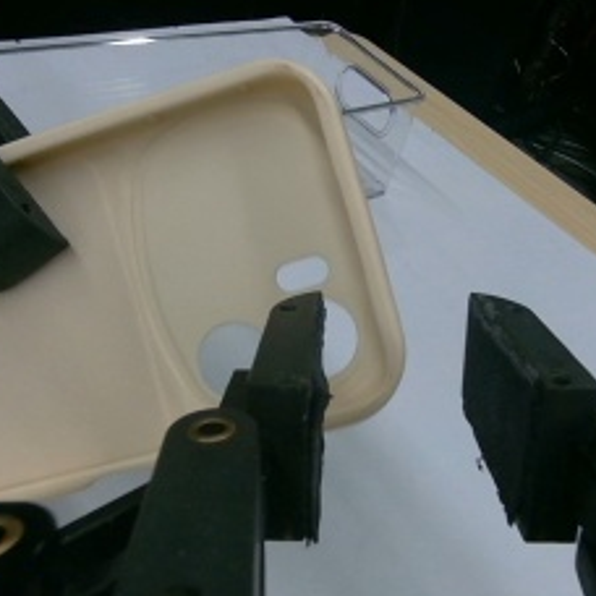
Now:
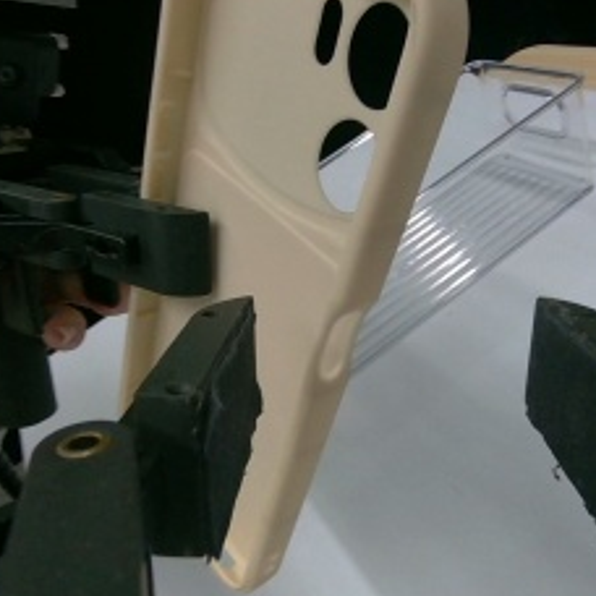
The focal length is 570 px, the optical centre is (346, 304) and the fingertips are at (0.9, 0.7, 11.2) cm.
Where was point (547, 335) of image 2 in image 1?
[474, 330]
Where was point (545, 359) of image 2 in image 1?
[473, 353]
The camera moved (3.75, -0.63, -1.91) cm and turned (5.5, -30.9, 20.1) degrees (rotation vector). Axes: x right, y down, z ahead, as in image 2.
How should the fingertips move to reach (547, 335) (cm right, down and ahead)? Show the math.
In image 1: (474, 330)
Lens distortion: small
Corrected for the turn = (474, 330) rotated by (-5.5, 30.9, -20.1) degrees = (896, 274)
Parallax in x = 896 - 547 = 349 px
Pixels from centre = 896 - 346 = 550 px
Depth = (focal length * move right - pixels from centre * move ahead) / parallax = (570 * 3.75 - 550 * (-1.91)) / 349 = (2137.5 - (-1050.5)) / 349 = 3188 / 349 = 9.1 cm
Right of the camera = (x - centre x) * depth / focal length = (547 - 346) * 9.1 / 570 = 3.2 cm
Down from the camera = (y - centre y) * depth / focal length = (335 - 304) * 9.1 / 570 = 0.5 cm
From the fingertips = (right, down, depth) - fingertips = (3.2, 0.5, 9.1) - (0.9, 0.7, 11.2) = (2.3, -0.2, -2.1) cm
Between the fingers? maybe
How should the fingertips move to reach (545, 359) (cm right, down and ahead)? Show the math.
In image 1: (473, 353)
Lens distortion: small
Corrected for the turn = (473, 353) rotated by (-5.5, 30.9, -20.1) degrees = (909, 304)
Parallax in x = 909 - 545 = 364 px
Pixels from centre = 909 - 346 = 563 px
Depth = (focal length * move right - pixels from centre * move ahead) / parallax = (570 * 3.75 - 563 * (-1.91)) / 364 = (2137.5 - (-1075.33)) / 364 = 3212.83 / 364 = 8.8 cm
Right of the camera = (x - centre x) * depth / focal length = (545 - 346) * 8.8 / 570 = 3.1 cm
Down from the camera = (y - centre y) * depth / focal length = (359 - 304) * 8.8 / 570 = 0.8 cm
From the fingertips = (right, down, depth) - fingertips = (3.1, 0.8, 8.8) - (0.9, 0.7, 11.2) = (2.2, 0.1, -2.4) cm
Between the fingers? maybe
